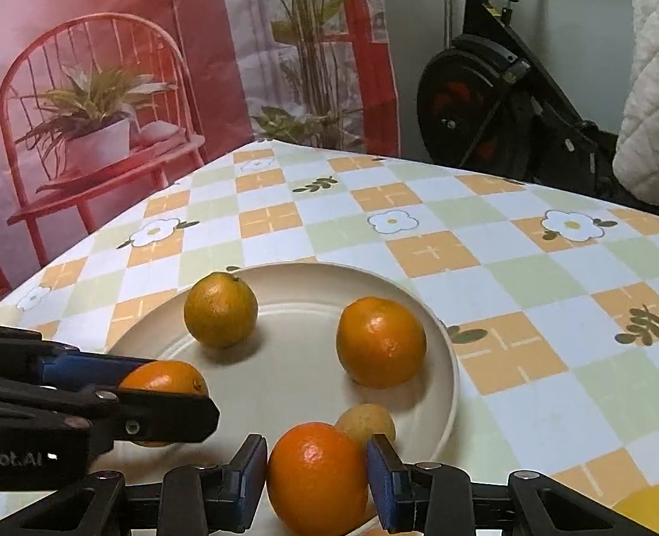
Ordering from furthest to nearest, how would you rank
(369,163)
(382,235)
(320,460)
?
(369,163)
(382,235)
(320,460)

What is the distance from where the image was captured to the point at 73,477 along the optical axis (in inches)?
3.76

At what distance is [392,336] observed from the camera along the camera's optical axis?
0.661ft

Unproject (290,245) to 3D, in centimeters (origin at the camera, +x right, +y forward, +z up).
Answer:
(-3.2, 36.8, 1.8)

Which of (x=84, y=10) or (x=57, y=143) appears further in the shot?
(x=57, y=143)

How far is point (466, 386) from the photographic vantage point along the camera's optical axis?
0.221 metres

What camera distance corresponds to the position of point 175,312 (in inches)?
10.87

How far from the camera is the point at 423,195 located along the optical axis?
41.9cm

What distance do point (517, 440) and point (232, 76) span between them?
94.0 cm

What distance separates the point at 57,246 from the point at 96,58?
41.6 cm

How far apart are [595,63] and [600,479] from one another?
4.283ft

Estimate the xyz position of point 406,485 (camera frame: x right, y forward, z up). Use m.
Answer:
(0.018, 0.095, -0.050)

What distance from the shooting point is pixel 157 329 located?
0.266 meters

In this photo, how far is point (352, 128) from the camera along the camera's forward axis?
110.1 cm

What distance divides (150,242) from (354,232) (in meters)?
0.200

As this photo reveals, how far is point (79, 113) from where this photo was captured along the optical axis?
78.6cm

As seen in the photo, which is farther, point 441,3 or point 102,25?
point 441,3

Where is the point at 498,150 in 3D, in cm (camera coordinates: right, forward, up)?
(47.0, 117.7, 34.2)

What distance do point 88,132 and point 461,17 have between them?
4.036 feet

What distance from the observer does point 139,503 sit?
7.9 centimetres

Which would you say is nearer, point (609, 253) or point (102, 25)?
point (609, 253)

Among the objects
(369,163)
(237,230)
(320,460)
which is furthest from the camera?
(369,163)

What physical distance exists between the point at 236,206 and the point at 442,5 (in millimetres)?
1362
